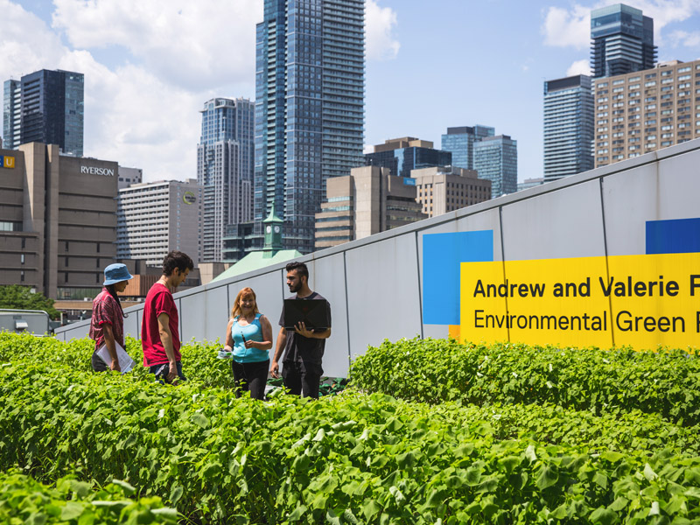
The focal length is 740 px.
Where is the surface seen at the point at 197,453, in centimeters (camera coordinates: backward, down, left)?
(-386, 100, 80)

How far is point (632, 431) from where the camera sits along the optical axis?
5.15m

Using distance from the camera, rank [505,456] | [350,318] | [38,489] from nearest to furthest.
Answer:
1. [38,489]
2. [505,456]
3. [350,318]

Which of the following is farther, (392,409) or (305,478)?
(392,409)

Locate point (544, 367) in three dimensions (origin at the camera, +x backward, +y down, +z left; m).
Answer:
(-7.40, 1.05, -1.96)

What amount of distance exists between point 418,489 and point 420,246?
9.31 meters

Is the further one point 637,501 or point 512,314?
point 512,314

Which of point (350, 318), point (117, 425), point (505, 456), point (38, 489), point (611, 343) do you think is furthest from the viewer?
point (350, 318)

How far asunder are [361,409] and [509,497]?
58.2 inches

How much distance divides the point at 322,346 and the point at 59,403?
124 inches

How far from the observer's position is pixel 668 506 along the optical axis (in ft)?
9.39

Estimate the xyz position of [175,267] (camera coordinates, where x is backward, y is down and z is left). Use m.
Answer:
(-7.20, 0.05, 1.71)

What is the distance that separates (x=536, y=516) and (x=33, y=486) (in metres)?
1.98

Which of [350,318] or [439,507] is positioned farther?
[350,318]

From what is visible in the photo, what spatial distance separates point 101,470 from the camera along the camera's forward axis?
4.66 metres

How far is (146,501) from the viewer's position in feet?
7.86

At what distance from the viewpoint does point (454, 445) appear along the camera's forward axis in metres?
3.63

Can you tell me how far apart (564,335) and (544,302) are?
21.9 inches

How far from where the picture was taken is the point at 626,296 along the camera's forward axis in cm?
995

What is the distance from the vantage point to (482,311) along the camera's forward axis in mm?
11352

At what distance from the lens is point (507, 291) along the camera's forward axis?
36.5 ft

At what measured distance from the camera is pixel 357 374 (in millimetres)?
9086

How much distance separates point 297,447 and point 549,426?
7.72 feet
